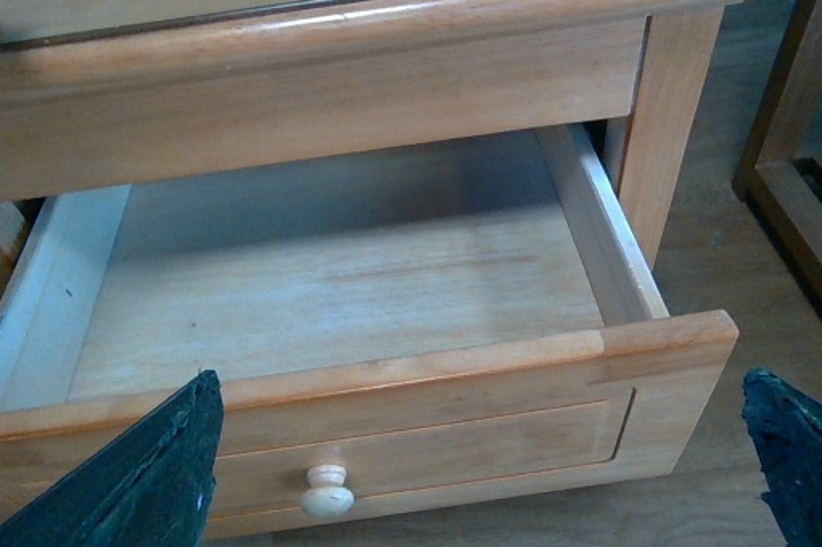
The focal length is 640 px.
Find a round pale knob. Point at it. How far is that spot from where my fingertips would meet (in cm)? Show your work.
Where the fingertips would meet: pixel (469, 386), depth ≈ 10.0 cm
Round pale knob: pixel (327, 501), depth ≈ 29.3 cm
Ahead = object depth − fingertip depth = 29.3 − 10.0 = 19.3 cm
Right of the fingertips ≈ -5.0 cm
Down from the fingertips ≈ 9.6 cm
Distance = √(ahead² + right² + down²) = √(19.3² + (-5.0)² + 9.6²) = 22.1 cm
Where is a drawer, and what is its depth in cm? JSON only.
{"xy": [435, 319], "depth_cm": 41.0}
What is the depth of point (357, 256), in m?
0.448
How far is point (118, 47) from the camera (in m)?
0.282
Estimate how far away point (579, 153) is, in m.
0.387
